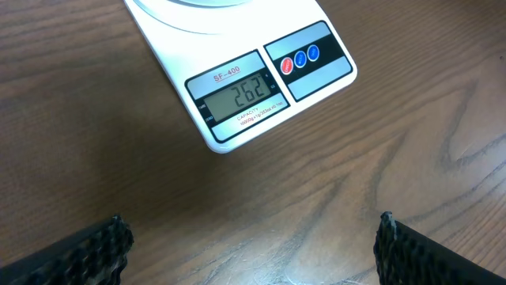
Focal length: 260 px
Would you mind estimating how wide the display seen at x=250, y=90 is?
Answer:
0.8 in, roughly.
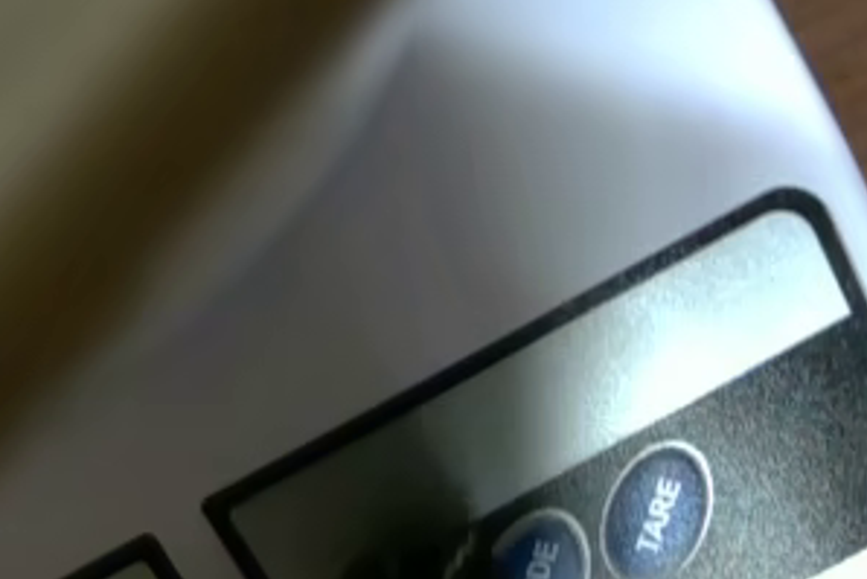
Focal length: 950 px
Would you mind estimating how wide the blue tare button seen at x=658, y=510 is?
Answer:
0.4 in, roughly.
